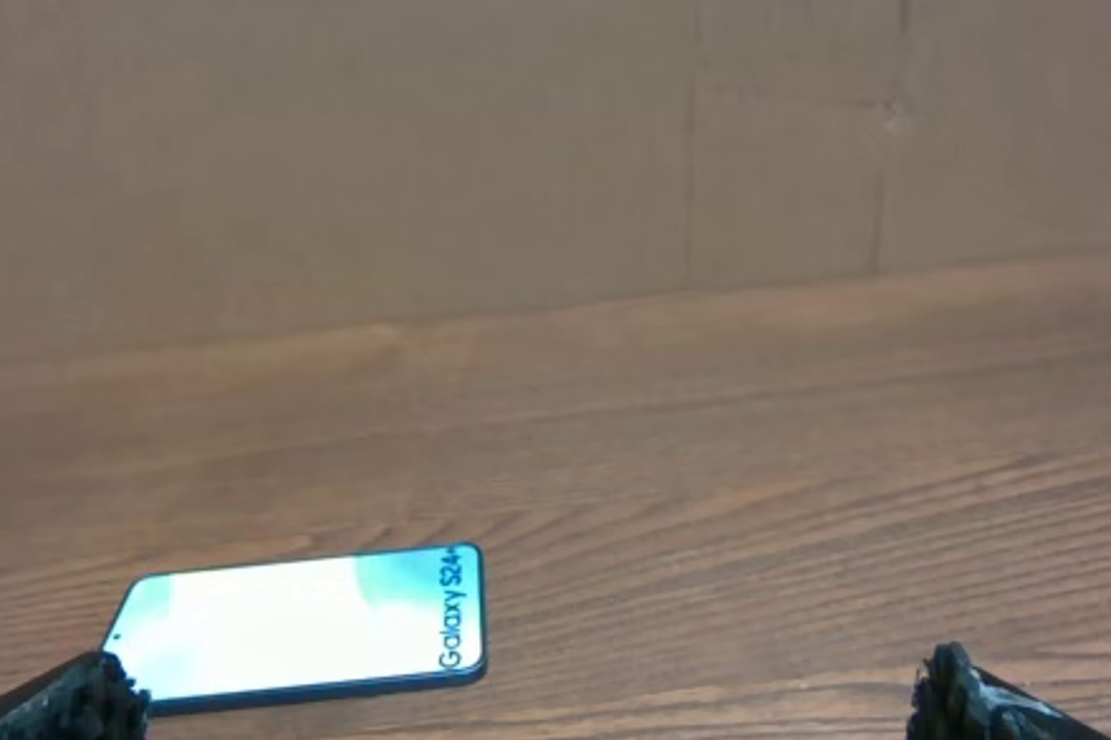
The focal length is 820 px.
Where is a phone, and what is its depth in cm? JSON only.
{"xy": [316, 630], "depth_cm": 33.7}
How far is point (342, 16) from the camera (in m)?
0.514
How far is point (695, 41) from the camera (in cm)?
54.2
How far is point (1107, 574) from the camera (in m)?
0.337
